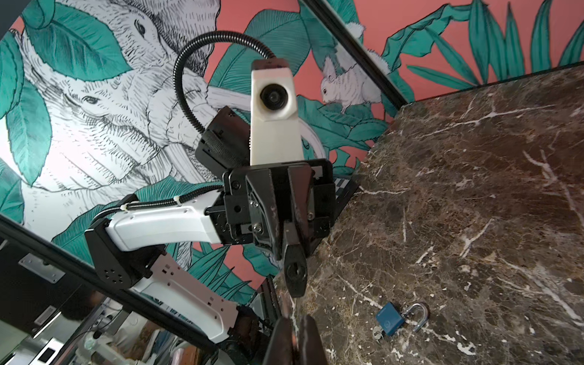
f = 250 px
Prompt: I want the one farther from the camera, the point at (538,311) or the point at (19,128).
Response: the point at (19,128)

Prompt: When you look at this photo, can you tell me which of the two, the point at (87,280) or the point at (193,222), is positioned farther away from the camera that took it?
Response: the point at (87,280)

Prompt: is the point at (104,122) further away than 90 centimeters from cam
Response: no

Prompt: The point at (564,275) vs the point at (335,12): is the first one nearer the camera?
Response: yes

